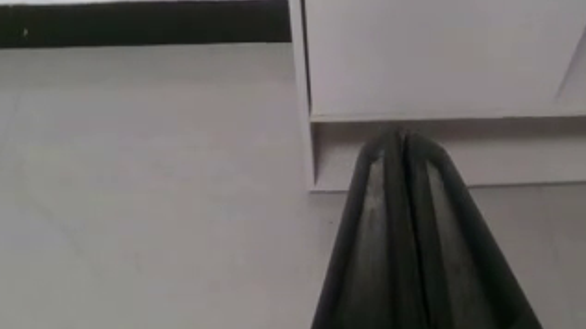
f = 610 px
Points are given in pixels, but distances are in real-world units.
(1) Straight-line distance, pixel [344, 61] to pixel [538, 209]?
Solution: About 295 mm
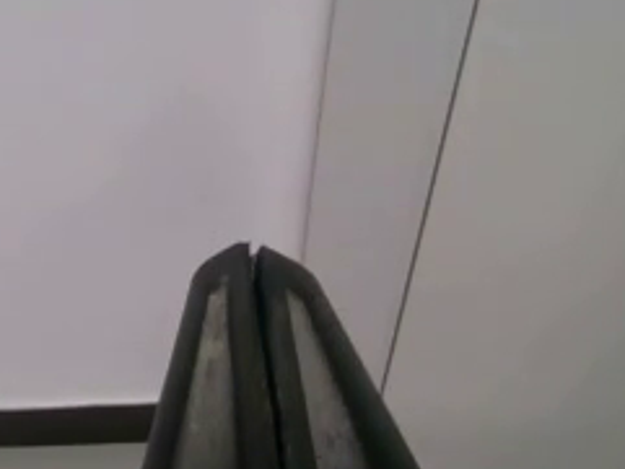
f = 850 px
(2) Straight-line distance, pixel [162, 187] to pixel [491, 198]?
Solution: About 354 mm
